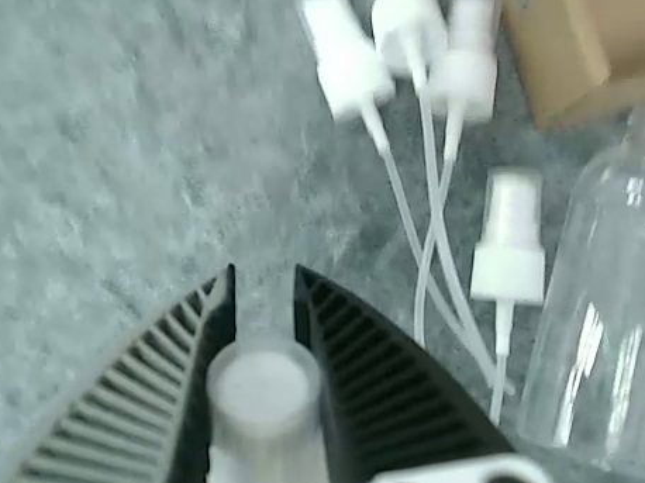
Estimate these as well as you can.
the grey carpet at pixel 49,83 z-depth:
228 mm.
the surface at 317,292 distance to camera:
127 mm.
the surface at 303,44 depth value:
223 mm.
